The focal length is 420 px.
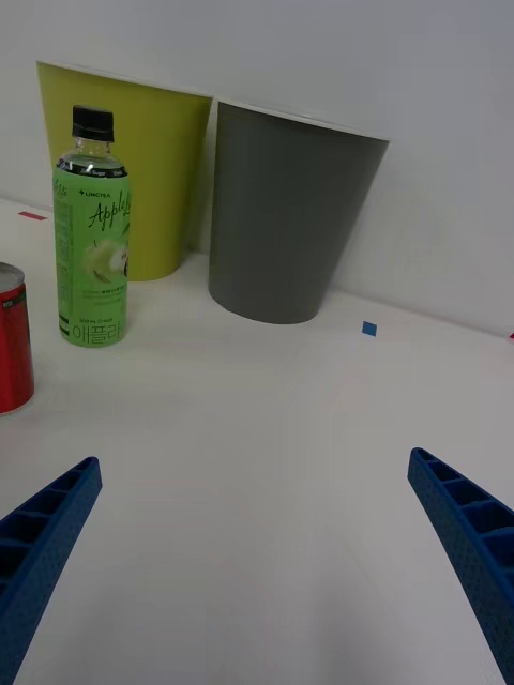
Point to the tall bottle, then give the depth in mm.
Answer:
(93, 230), 348 mm

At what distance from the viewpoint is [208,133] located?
57.6cm

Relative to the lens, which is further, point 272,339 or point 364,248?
point 364,248

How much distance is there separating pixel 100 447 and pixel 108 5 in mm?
575

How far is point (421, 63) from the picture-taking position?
50.0 centimetres

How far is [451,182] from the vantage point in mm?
554

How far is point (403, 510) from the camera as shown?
312 millimetres

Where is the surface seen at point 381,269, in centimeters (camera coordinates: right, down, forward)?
(19.1, -11.2, 63.3)

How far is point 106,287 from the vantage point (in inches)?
15.01

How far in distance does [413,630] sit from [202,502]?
0.146 m

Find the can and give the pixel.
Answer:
(12, 337)

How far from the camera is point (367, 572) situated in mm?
264

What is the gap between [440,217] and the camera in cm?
57.9

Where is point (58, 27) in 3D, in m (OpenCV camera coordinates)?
(-0.270, -0.434, 0.570)

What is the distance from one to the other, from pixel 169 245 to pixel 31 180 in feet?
1.073

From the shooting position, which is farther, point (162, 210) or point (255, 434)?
point (162, 210)

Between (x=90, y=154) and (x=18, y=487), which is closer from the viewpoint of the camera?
(x=18, y=487)

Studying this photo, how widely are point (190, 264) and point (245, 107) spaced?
27.2 centimetres

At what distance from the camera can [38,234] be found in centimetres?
62.2
